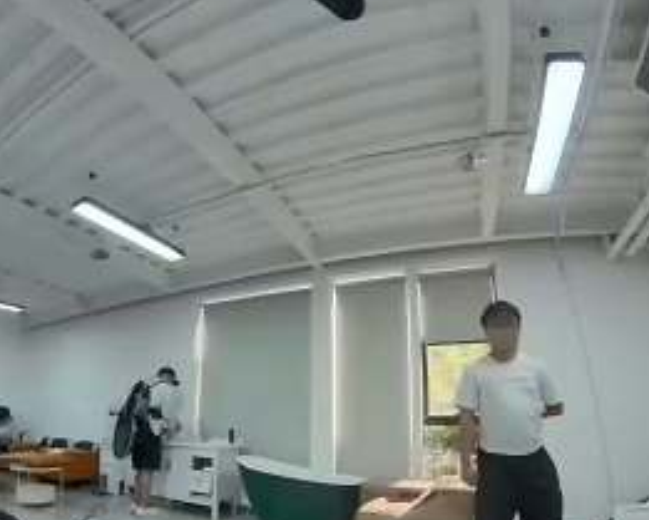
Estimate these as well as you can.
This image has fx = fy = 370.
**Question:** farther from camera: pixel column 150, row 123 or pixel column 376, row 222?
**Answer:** Pixel column 376, row 222

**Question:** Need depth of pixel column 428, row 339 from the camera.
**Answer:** About 11.5 feet

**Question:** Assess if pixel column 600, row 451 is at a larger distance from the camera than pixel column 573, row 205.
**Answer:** No

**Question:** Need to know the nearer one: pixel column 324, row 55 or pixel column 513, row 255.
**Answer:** Pixel column 324, row 55

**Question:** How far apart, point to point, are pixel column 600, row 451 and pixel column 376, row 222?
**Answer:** About 9.4 feet

